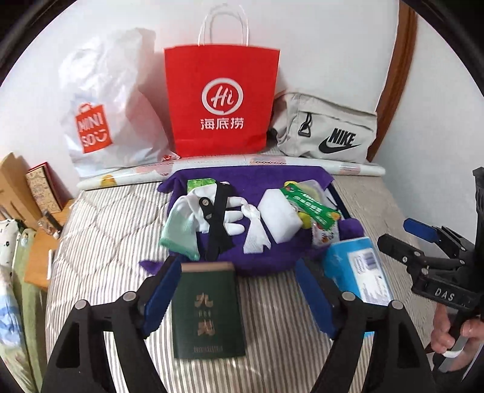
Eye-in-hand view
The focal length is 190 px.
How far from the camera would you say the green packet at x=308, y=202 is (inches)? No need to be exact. approx. 13 inches
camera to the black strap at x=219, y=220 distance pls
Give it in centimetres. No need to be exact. approx. 30 centimetres
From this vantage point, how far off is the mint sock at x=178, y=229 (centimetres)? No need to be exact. approx. 26 centimetres
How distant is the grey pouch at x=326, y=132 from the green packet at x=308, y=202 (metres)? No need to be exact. approx. 0.22 metres
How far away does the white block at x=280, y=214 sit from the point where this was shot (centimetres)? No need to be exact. approx. 29 centimetres
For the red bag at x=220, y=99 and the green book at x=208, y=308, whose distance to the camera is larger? the red bag
